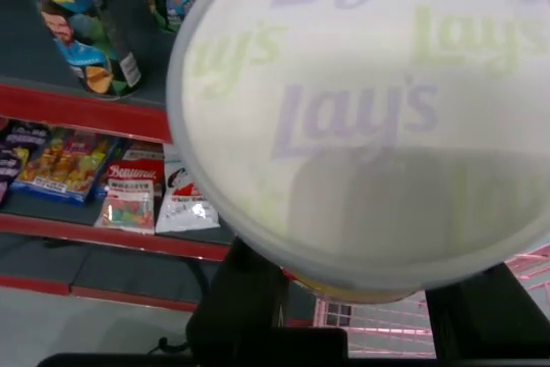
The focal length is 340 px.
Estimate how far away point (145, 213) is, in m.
0.735
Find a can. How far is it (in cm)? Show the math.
Pixel: (88, 40)
Edges: (63, 56), (118, 28)
Size in the image = sqrt((118 - 63)**2 + (56 - 28)**2) = 62 px
Physical size ~ 6.5 cm
Distance = focal length * physical size / size in the image = 340 * 6.5 / 62 = 35.6 cm
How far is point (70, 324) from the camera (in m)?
1.022
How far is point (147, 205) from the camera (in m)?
0.740
